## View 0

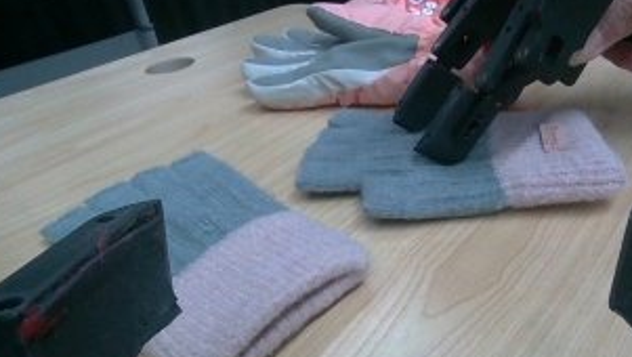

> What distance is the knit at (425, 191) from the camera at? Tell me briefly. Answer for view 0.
It's 211 mm away.
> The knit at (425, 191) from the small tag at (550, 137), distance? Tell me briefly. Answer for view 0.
Close to 74 mm.
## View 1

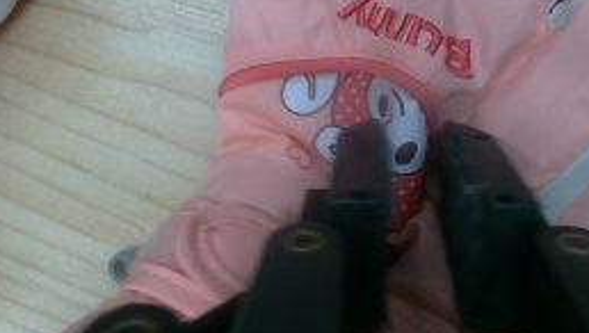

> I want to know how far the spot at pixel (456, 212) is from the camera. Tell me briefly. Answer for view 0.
It's about 205 mm away.
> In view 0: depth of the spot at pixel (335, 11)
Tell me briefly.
Roughly 366 mm.
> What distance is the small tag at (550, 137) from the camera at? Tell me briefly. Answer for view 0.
I'd say 224 mm.
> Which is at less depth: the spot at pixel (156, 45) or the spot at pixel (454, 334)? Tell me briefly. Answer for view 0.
The spot at pixel (454, 334) is the nearer one.
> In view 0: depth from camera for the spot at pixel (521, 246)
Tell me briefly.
Close to 185 mm.
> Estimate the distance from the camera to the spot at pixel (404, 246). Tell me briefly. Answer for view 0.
That's 196 mm.
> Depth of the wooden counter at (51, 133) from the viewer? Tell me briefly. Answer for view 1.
Around 144 mm.
